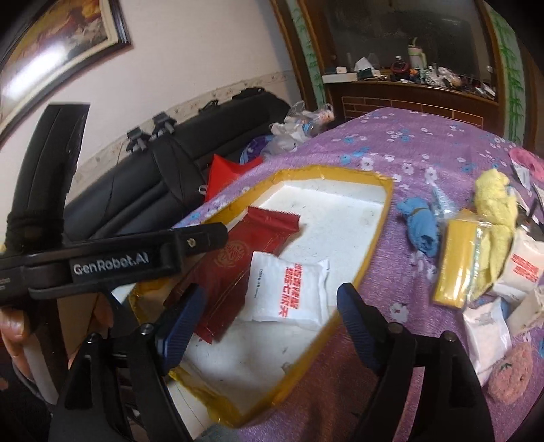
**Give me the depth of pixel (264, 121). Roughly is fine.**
128 cm

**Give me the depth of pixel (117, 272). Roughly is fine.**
7 cm

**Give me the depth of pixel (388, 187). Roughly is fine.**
24 cm

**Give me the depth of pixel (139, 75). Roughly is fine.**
84 cm

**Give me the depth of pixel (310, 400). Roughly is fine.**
12 cm

